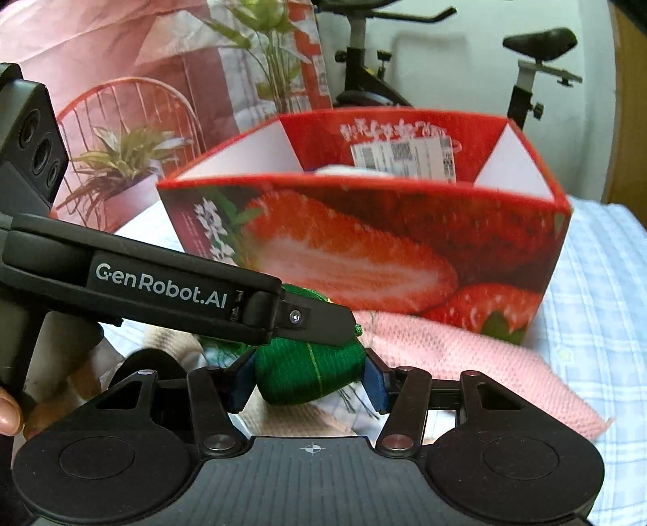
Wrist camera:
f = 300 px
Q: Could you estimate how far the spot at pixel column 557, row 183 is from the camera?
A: 12.5 centimetres
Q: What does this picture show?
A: It shows a black gripper at a green bundle in front of an open strawberry-print box on a checked cloth, with an exercise bike in the background.
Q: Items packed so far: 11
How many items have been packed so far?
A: 11 items
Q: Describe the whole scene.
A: A black gripper reaches over a bed or table covered with a pale blue checked cloth, with a green bundle between its jaws. Behind it are a red open box printed with strawberries, a pink knitted cloth and a large printed bag showing plants and a chair. An exercise bike stands against a pale wall in the background.
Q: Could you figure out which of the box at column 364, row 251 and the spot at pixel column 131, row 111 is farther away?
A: the spot at pixel column 131, row 111
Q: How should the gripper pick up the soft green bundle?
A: Close the jaws gently around its middle and lift it slowly, keeping clear of any loose threads.
